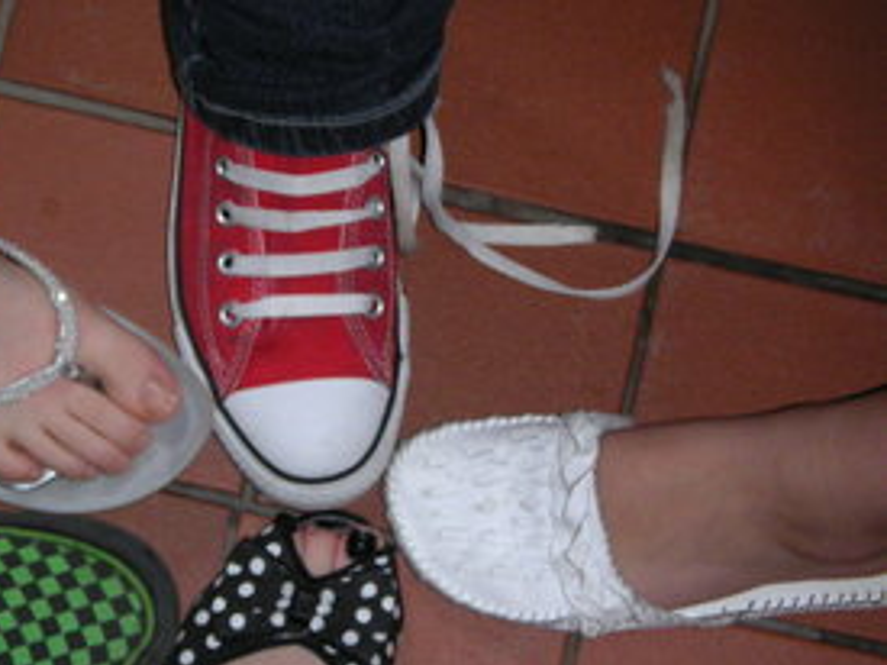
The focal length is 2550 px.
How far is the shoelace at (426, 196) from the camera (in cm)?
110.9
